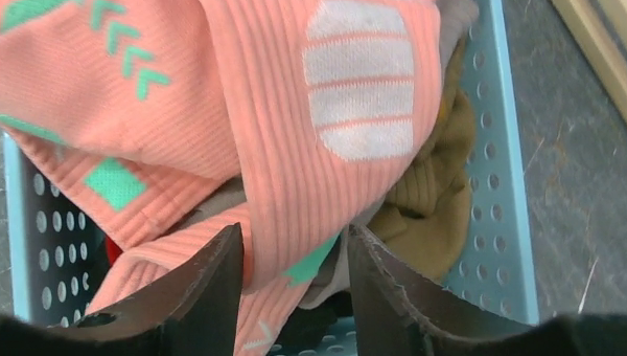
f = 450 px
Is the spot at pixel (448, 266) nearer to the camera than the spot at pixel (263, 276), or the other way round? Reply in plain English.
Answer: The spot at pixel (263, 276), by the look of it.
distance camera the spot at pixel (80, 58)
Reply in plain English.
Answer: It's 14.4cm away.
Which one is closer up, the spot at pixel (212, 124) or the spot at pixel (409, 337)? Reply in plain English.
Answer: The spot at pixel (409, 337) is in front.
